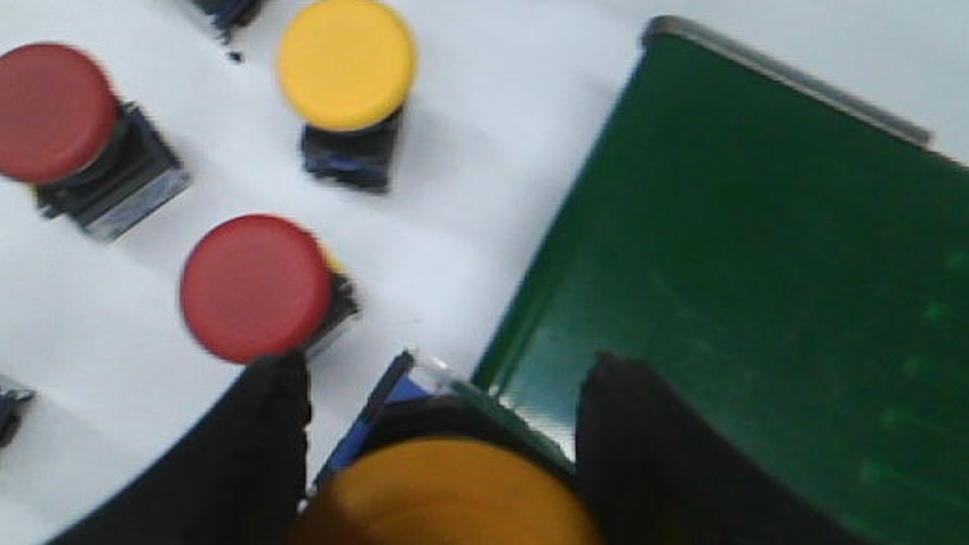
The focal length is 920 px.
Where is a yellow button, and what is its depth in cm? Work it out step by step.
Pixel: (345, 55)
Opposite edges: (278, 62), (415, 62)
Apparent size = 415 - 278 = 137 px
Physical size ≈ 3.7 cm
Depth = focal length * physical size / apparent size = 920 * 3.7 / 137 = 24.8 cm
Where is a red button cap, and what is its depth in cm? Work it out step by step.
Pixel: (42, 102)
Opposite edges: (3, 57), (79, 171)
Apparent size = sqrt((79 - 3)^2 + (171 - 57)^2) = 137 px
Physical size ≈ 3.7 cm
Depth = focal length * physical size / apparent size = 920 * 3.7 / 137 = 24.8 cm
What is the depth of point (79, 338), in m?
0.30
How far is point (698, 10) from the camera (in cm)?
33.3
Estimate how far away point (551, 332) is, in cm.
24.0
